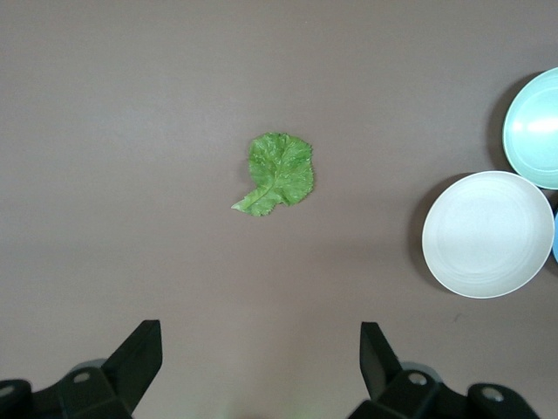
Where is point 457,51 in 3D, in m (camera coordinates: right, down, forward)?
(0.291, -0.269, 0.556)

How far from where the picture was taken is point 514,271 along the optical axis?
595 mm

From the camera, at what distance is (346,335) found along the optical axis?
25.31 inches

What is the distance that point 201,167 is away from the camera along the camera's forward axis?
0.60 meters

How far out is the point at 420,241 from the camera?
2.000 feet

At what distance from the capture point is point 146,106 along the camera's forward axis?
1.910ft

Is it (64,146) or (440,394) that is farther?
(64,146)

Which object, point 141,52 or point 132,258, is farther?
point 132,258

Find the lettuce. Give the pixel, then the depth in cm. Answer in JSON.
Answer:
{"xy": [283, 171], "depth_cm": 58.8}

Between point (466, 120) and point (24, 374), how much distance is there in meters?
0.96

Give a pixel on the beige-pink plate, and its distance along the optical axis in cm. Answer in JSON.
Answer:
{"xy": [489, 235], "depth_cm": 59.2}

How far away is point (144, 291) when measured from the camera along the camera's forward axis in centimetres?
63.8

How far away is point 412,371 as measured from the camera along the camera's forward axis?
10.9 centimetres

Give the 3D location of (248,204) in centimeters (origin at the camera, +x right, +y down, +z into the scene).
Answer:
(-5.8, -1.5, 60.3)

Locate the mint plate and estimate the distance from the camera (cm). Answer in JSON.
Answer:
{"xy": [533, 128], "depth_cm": 56.3}

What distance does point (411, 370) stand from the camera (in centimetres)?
11.0

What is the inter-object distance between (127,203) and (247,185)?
0.22m

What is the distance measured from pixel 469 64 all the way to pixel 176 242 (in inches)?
23.34

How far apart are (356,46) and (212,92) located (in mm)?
253

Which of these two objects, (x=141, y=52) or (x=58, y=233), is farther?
(x=58, y=233)
